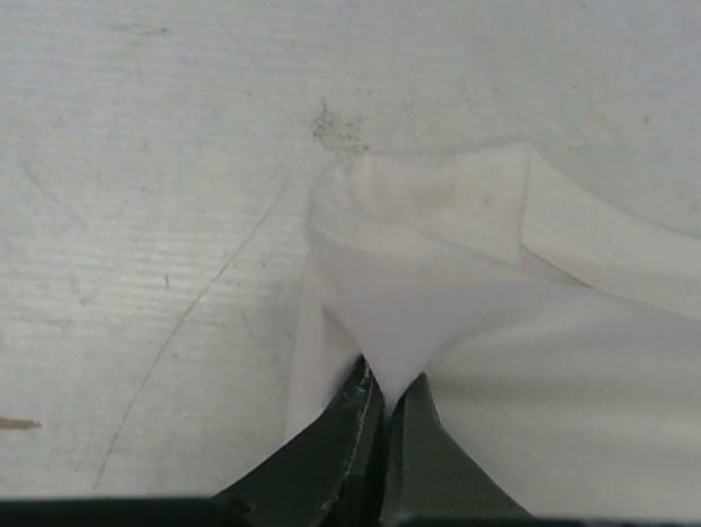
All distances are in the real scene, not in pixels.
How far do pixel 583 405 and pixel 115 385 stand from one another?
139 mm

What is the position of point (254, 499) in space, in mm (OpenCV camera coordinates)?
(-11, 27, 76)

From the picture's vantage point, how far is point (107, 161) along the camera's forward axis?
0.209 metres

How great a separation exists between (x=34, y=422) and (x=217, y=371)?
0.054 m

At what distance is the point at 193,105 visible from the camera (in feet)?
0.698

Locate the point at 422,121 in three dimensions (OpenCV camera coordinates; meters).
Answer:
(0.024, -0.046, 0.219)

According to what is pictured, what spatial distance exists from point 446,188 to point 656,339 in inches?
3.17

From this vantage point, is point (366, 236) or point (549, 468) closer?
point (549, 468)

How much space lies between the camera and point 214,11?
21.5cm

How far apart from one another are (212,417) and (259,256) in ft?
0.169

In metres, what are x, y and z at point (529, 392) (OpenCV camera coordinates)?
(0.051, 0.037, 0.185)

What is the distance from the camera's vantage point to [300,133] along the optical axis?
8.47 inches

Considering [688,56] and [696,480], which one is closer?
[696,480]

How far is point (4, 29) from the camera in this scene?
8.23 inches

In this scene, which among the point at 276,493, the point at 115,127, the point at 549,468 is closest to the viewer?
the point at 276,493

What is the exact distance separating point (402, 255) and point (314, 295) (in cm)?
3.0

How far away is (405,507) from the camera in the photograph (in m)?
0.072

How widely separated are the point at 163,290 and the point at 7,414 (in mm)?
57

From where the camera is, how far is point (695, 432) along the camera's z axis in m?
0.193

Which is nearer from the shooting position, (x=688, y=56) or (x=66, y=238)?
(x=66, y=238)

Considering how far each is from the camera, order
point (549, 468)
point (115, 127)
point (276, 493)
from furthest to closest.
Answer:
point (115, 127), point (549, 468), point (276, 493)

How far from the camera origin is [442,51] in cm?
22.2

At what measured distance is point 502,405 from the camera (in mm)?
185
